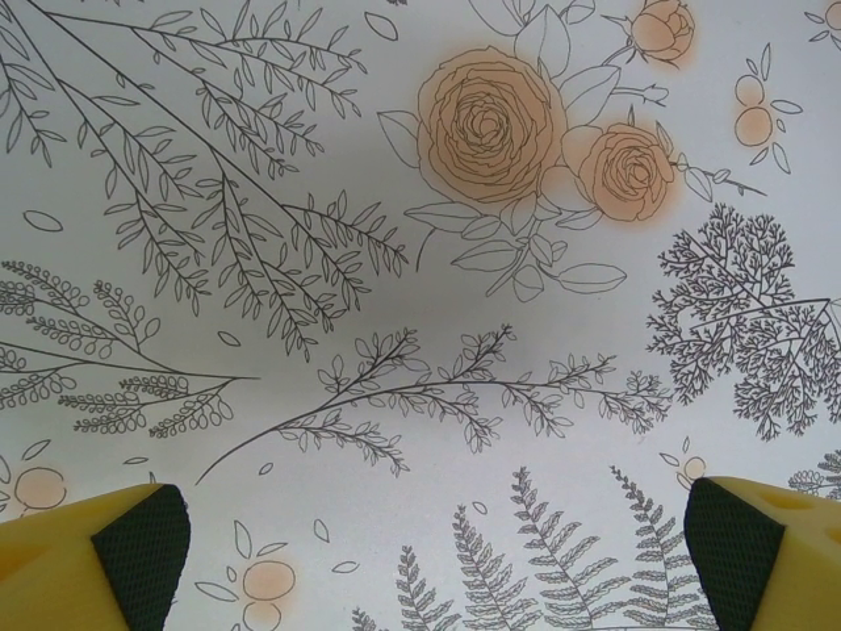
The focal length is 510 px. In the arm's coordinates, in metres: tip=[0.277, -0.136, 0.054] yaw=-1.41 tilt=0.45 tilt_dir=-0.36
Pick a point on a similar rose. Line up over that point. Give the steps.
Similar rose: at (492, 130)
Where the gripper would land: (396, 437)
Gap right in the picture ≈ 0.026 m
Gap up in the picture ≈ 0.080 m
Picture right, in the arm's axes = (cos(yaw), sin(yaw)) = (cos(-1.41), sin(-1.41)) = (0.160, -0.987)
Picture up, in the arm's axes = (-sin(yaw), cos(yaw)) = (0.987, 0.160)
Move = gap right × picture right + gap up × picture up = 0.026 × (0.160, -0.987) + 0.080 × (0.987, 0.160) = (0.083, -0.013) m
Goal = tip + move = (0.277, -0.136) + (0.083, -0.013) = (0.360, -0.149) m
Distance to move = √(0.083² + (-0.013)²) = 0.084 m
Lined up before the move (within 0.02 m)? 0.084 ≥ 0.02, so no
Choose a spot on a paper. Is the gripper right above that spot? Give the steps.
Paper: at (427, 283)
Where the gripper would land: (396, 437)
Gap right in the picture ≈ 0.009 m
Gap up in the picture ≈ 0.040 m
Picture right, in the arm's axes = (cos(yaw), sin(yaw)) = (cos(-1.41), sin(-1.41)) = (0.160, -0.987)
Picture up, in the arm's axes = (-sin(yaw), cos(yaw)) = (0.987, 0.160)
Move = gap right × picture right + gap up × picture up = 0.009 × (0.160, -0.987) + 0.040 × (0.987, 0.160) = (0.041, -0.002) m
Goal = tip + move = (0.277, -0.136) + (0.041, -0.002) = (0.318, -0.138) m
Distance to move = √(0.041² + (-0.002)²) = 0.041 m
Lined up (within 0.02 m)? 0.041 ≥ 0.02, so no
